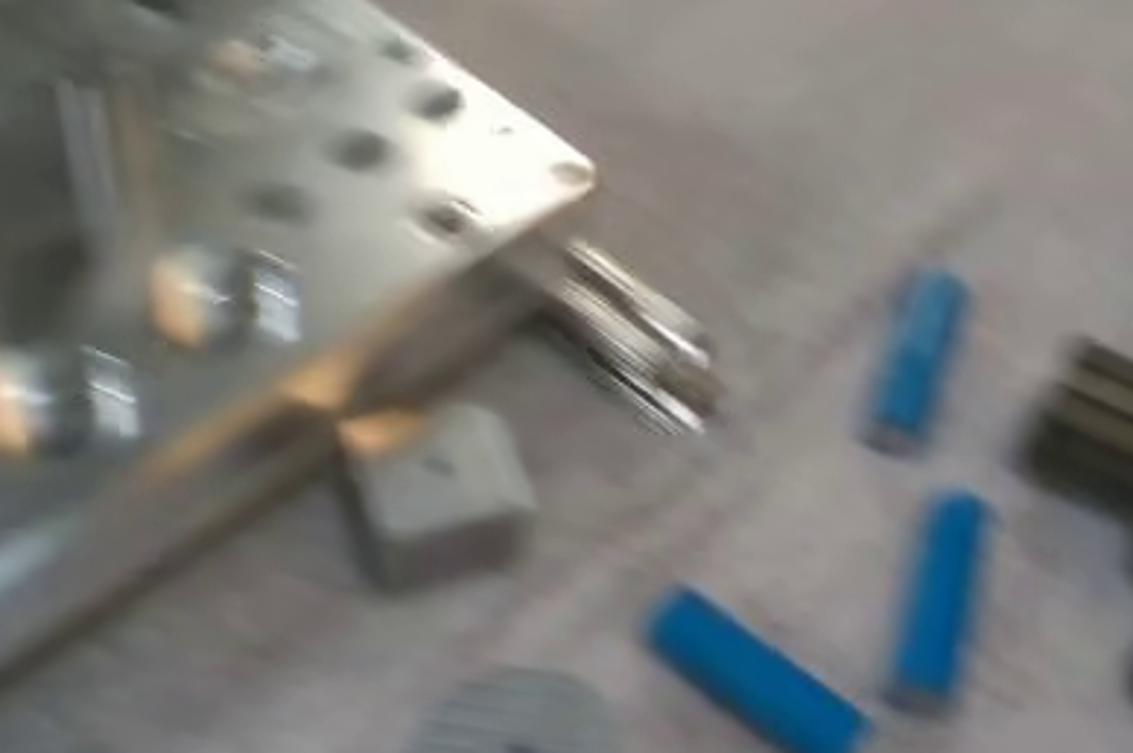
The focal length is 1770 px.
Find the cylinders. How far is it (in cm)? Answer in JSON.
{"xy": [757, 678], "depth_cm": 45.3}
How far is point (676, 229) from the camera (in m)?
0.577
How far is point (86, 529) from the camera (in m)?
0.428
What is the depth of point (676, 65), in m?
0.629
